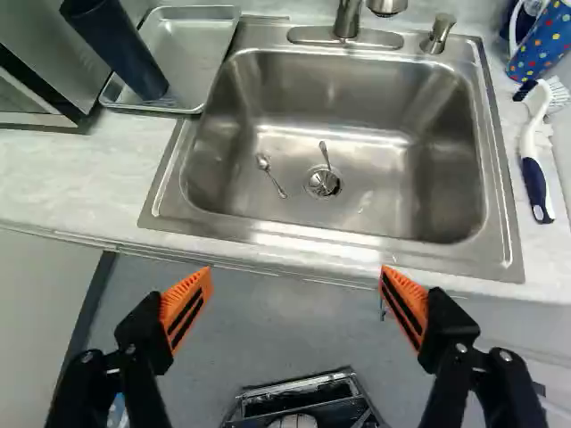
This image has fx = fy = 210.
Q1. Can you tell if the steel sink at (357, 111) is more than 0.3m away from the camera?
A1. yep

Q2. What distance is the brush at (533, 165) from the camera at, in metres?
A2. I'd say 0.335m.

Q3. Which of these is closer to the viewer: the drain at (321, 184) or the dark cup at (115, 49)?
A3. It looks like the dark cup is nearer.

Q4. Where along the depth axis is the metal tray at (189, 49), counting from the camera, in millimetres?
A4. Roughly 486mm.

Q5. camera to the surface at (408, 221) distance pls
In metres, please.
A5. 0.524m, roughly.

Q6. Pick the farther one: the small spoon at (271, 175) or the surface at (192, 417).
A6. Looks like the surface at (192, 417).

